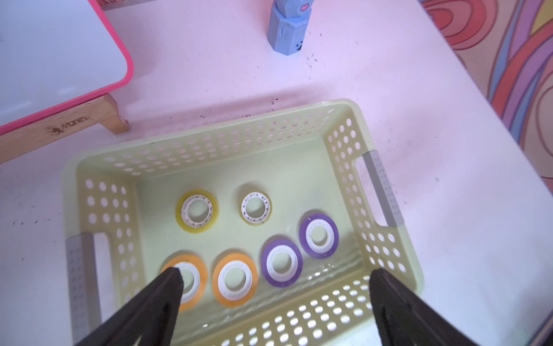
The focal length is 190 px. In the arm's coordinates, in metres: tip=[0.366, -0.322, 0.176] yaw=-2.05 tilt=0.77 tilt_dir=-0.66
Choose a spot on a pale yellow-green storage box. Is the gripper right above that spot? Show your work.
Pale yellow-green storage box: pixel (290, 153)
Spot straight below the gripper: (255, 249)
Gap right in the picture ≈ 0.049 m
Gap up in the picture ≈ 0.126 m
Picture right, in the arm's axes = (cos(yaw), sin(yaw)) = (cos(-2.05), sin(-2.05)) = (-0.461, -0.887)
Picture up, in the arm's axes = (-sin(yaw), cos(yaw)) = (0.887, -0.461)
Move = gap right · picture right + gap up · picture up = 0.049 · (-0.461, -0.887) + 0.126 · (0.887, -0.461) = (0.089, -0.102) m
Target = tip + move = (0.366, -0.322) + (0.089, -0.102) = (0.455, -0.424) m
Distance to move = √(0.089² + (-0.102)²) = 0.135 m
Lined up (within 0.02 m)? 0.135 ≥ 0.02, so no
